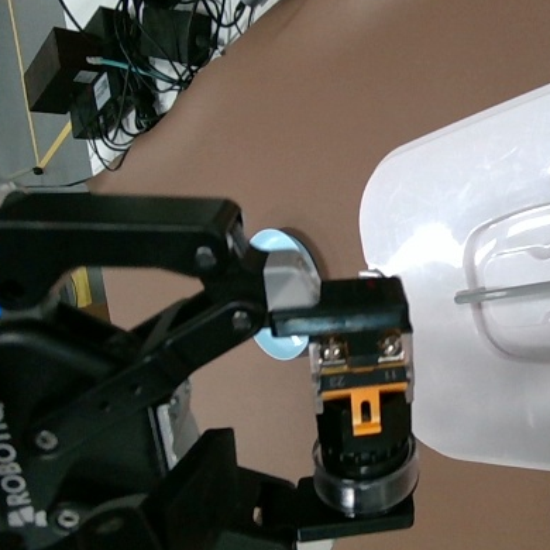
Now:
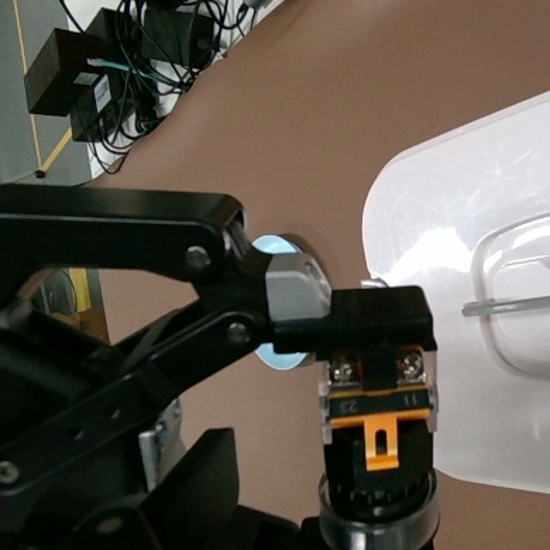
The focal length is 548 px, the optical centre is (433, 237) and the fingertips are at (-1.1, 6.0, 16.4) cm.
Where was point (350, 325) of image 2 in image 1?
[337, 311]
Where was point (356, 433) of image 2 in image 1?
[344, 404]
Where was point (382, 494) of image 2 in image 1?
[368, 455]
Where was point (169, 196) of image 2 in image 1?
[178, 203]
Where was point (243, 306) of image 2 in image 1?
[245, 297]
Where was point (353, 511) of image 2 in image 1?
[342, 470]
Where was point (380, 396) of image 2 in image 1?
[365, 372]
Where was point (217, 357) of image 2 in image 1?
[223, 341]
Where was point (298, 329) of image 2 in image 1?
[292, 316]
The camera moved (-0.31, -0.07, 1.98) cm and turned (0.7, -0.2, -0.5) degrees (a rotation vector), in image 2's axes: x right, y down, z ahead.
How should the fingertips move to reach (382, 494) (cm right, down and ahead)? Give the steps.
In image 1: (368, 455)
Lens distortion: small
Corrected for the turn = (368, 455) rotated by (-0.7, 0.2, 0.5) degrees = (368, 462)
Shift in y = 462 − 494 = -32 px
Pixels from centre = 462 − 237 = 225 px
Depth = (focal length × move down − pixels from centre × move ahead) / shift = (548 × (-0.07) − 225 × 1.98) / (-32) = (-38.36 − 445.5) / (-32) = -483.86 / (-32) = 15.1 cm
Right of the camera = (x − centre x) × depth / focal length = (382 − 433) × 15.1 / 548 = -1.4 cm
Down from the camera = (y − centre y) × depth / focal length = (494 − 237) × 15.1 / 548 = 7.1 cm
From the fingertips = (right, down, depth) − fingertips = (-1.4, 7.1, 15.1) − (-1.1, 6.0, 16.4) = (-0.3, 1.1, -1.3) cm
Between the fingers? maybe
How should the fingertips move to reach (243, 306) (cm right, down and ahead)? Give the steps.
In image 1: (245, 297)
Lens distortion: small
Corrected for the turn = (245, 297) rotated by (-0.7, 0.2, 0.5) degrees = (246, 302)
Shift in y = 302 − 306 = -4 px, too small to triangulate
Depth ≈ 14.4 cm
Right of the camera = (x − centre x) × depth / focal length = (243 − 433) × 14.4 / 548 = -5.0 cm
Down from the camera = (y − centre y) × depth / focal length = (306 − 237) × 14.4 / 548 = 1.8 cm
From the fingertips = (right, down, depth) − fingertips = (-5.0, 1.8, 14.4) − (-1.1, 6.0, 16.4) = (-3.9, -4.2, -2.0) cm
Between the fingers? no
